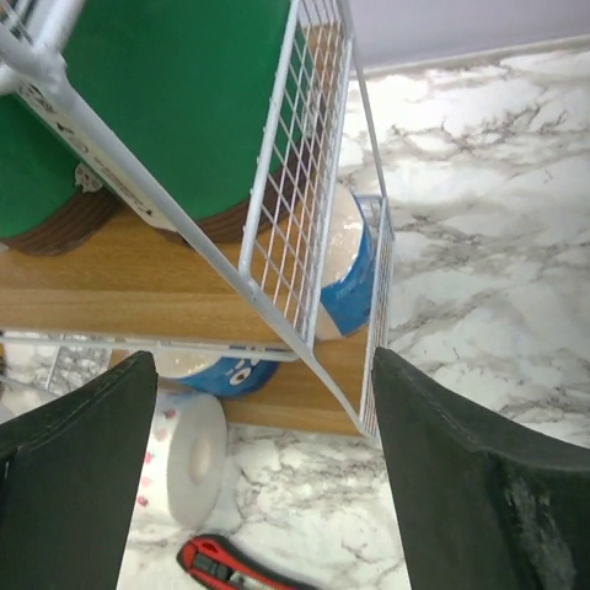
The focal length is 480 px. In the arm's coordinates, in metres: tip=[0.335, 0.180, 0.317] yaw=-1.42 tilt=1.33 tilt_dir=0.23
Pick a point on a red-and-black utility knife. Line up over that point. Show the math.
Red-and-black utility knife: pixel (209, 558)
Spot straight below the gripper: (389, 465)
Offset right in the picture: about -0.156 m
Offset up in the picture: about -0.070 m
Picture right, in the arm's axes = (cos(yaw), sin(yaw)) = (cos(-1.42), sin(-1.42)) = (0.150, -0.989)
Picture up, in the arm's axes = (-sin(yaw), cos(yaw)) = (0.989, 0.150)
Move = offset right * picture right + offset up * picture up = -0.156 * (0.150, -0.989) + (-0.070) * (0.989, 0.150) = (-0.093, 0.144) m
Goal = tip + move = (0.335, 0.180) + (-0.093, 0.144) = (0.242, 0.324) m
Length of the move = sqrt((-0.093)^2 + 0.144^2) = 0.171 m
Lined up already (within 0.02 m)? 0.171 >= 0.02, so no
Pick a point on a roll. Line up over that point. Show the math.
Roll: pixel (187, 443)
Spot straight below the gripper: (389, 465)
Offset right in the picture: about -0.150 m
Offset up in the picture: about 0.016 m
Picture right, in the arm's axes = (cos(yaw), sin(yaw)) = (cos(-1.42), sin(-1.42)) = (0.150, -0.989)
Picture up, in the arm's axes = (-sin(yaw), cos(yaw)) = (0.989, 0.150)
Move = offset right * picture right + offset up * picture up = -0.150 * (0.150, -0.989) + 0.016 * (0.989, 0.150) = (-0.007, 0.151) m
Goal = tip + move = (0.335, 0.180) + (-0.007, 0.151) = (0.328, 0.331) m
Length of the move = sqrt((-0.007)^2 + 0.151^2) = 0.151 m
Lined up already (within 0.02 m)? 0.151 >= 0.02, so no
